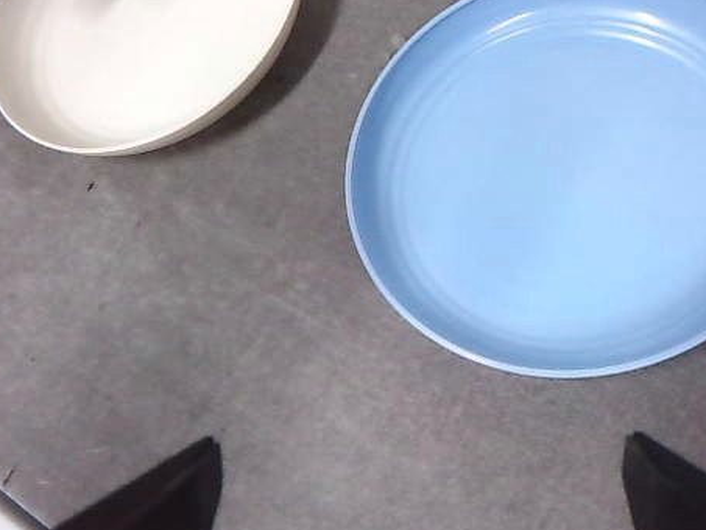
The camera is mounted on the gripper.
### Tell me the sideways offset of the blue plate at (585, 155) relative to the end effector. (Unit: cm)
right by 7.5

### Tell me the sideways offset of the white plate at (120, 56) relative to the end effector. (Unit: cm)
left by 17.6

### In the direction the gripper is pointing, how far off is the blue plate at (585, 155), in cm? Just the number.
22.3

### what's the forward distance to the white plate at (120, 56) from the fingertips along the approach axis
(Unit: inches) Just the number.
13.0

